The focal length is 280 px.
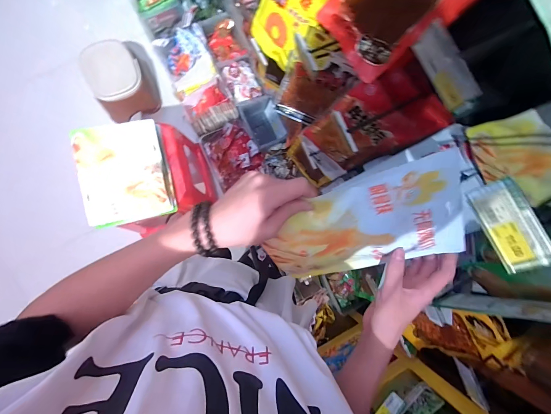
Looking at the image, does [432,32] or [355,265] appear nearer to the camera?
[432,32]

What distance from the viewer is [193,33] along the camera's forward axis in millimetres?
1176

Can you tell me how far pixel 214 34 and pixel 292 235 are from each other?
4.046 ft

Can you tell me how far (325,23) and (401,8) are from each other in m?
0.14

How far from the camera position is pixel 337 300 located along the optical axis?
1185 mm

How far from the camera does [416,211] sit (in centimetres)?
31.1

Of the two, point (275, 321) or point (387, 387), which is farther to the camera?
point (387, 387)

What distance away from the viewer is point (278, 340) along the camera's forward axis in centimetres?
34.9

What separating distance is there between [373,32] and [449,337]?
70.7cm

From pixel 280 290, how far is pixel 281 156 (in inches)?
33.61

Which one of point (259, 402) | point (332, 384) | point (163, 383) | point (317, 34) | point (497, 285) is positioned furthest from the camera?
point (317, 34)

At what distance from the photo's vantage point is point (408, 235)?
34.0cm

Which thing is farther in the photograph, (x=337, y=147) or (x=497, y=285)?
(x=337, y=147)

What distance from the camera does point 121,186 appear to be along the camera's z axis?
0.84m

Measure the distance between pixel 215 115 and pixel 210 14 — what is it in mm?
436

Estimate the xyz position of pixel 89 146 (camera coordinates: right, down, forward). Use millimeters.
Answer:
(-554, -181, 824)

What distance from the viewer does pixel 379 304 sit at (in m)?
0.35

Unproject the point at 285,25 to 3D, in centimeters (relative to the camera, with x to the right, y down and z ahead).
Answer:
(2.5, -44.9, 68.5)

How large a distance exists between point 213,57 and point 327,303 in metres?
1.21

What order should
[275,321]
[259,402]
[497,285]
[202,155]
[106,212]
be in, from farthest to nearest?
[202,155] > [106,212] > [497,285] > [275,321] > [259,402]

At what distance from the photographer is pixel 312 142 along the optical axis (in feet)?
2.50

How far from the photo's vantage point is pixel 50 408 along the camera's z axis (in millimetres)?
188

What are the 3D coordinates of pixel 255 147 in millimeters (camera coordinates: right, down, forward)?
(-81, -245, 1145)
